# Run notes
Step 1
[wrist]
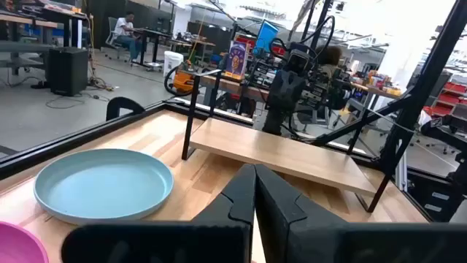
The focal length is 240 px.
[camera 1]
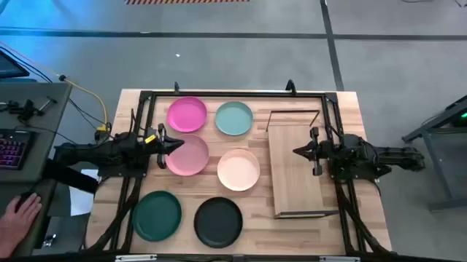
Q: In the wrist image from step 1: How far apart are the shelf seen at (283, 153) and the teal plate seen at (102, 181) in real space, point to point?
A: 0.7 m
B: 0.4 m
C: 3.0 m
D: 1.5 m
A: B
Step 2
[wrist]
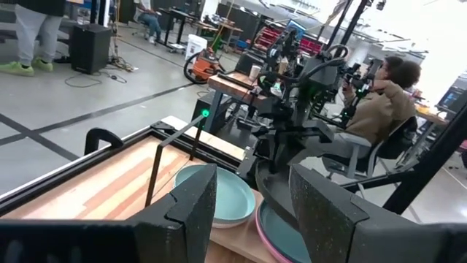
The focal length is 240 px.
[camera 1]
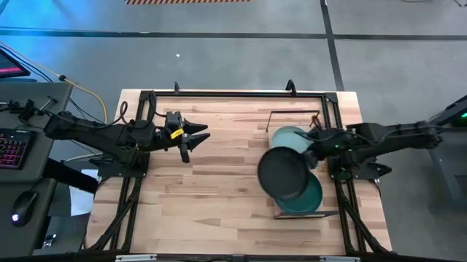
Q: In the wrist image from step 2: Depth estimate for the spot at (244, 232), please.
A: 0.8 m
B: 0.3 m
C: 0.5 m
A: C
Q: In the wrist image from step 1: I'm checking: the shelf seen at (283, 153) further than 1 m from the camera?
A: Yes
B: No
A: B
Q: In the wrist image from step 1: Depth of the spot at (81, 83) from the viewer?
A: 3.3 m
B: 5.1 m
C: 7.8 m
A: A
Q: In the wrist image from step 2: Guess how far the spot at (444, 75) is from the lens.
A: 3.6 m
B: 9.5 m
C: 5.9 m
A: A
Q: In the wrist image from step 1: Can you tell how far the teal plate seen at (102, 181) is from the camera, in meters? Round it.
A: 0.4 m
